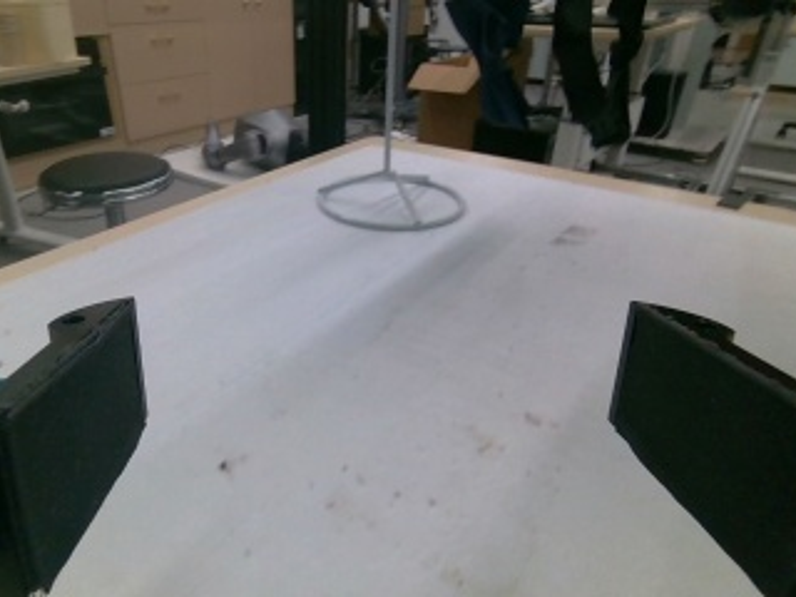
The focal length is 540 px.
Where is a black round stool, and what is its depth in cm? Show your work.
Position in the image: (108, 180)
Edges: (41, 189), (162, 189)
Apparent size = 162 - 41 = 121 px
Real size ≈ 27.8 cm
Depth = focal length × real size / apparent size = 540 × 27.8 / 121 = 124.1 cm
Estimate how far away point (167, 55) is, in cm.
280.3
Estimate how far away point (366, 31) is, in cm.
351.1
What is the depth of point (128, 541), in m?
0.204
